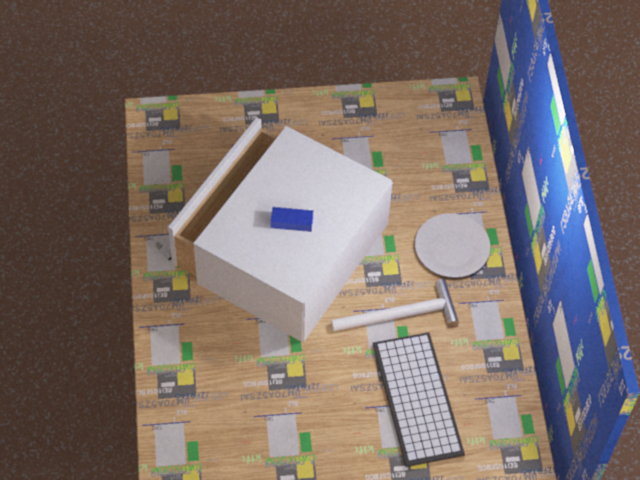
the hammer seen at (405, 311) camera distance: 337 cm
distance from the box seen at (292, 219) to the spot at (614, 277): 129 cm
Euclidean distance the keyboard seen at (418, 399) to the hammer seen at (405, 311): 21 cm
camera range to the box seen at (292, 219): 328 cm
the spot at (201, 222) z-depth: 342 cm
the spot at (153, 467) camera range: 318 cm
